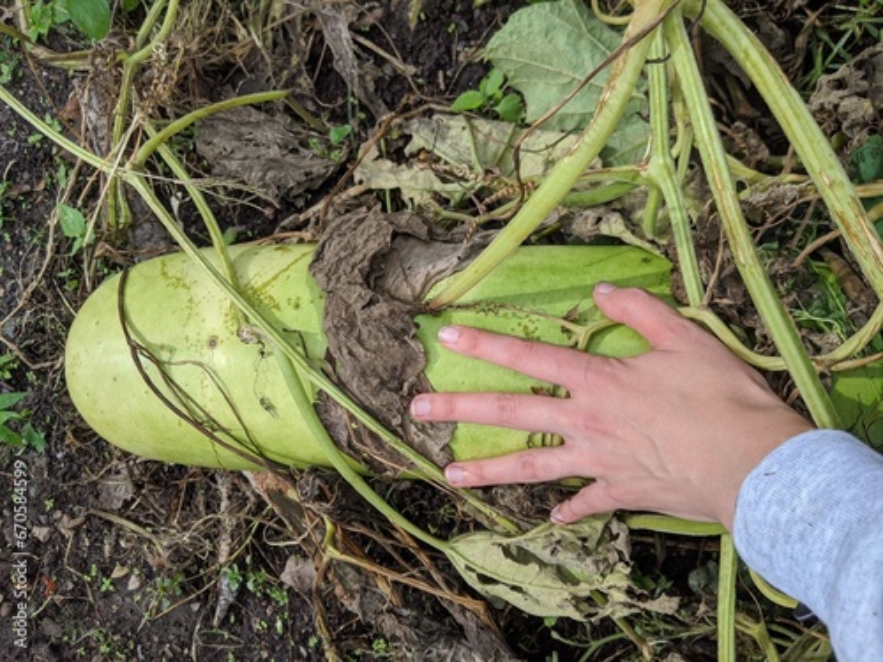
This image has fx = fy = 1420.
the green weed at (491, 99) distance to camera (cm)	76
the spot at (592, 549) distance to camera (cm)	65
the large green gourd at (295, 304) distance to camera (cm)	65
the spot at (723, 69) distance to camera (cm)	74
the spot at (836, 309) distance to camera (cm)	62
the spot at (170, 318) distance to camera (cm)	67
